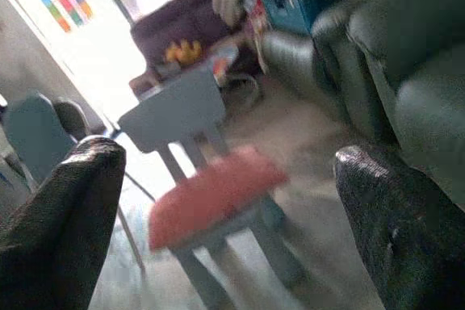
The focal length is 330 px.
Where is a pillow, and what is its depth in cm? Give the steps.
Location: (215, 196)
Opposite edges: (149, 234), (270, 159)
Apparent span = sqrt((270 - 149)^2 + (234 - 159)^2) = 142 px
Actual span ≈ 40.5 cm
Depth = focal length * actual span / apparent span = 330 * 40.5 / 142 = 94.1 cm
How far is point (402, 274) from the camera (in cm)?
6.8
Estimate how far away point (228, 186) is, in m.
0.911
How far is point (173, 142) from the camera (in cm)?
107.9
